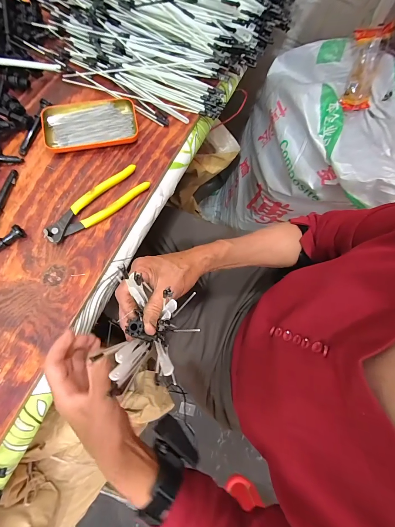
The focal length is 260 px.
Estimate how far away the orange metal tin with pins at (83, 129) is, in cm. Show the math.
Edges: (43, 131), (136, 119)
True size parallel to the image plane ~ 15.0 cm
Apparent size = sqrt((136 - 43)**2 + (131 - 119)**2) = 94 px
Distance from the camera = focal length * true size / apparent size = 260 * 15.0 / 94 = 41.5 cm
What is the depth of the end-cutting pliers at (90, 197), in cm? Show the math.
Edges: (50, 242), (133, 164)
True size parallel to the image plane ~ 17.0 cm
Apparent size = sqrt((133 - 50)**2 + (242 - 164)**2) = 114 px
Distance from the camera = focal length * true size / apparent size = 260 * 17.0 / 114 = 38.8 cm
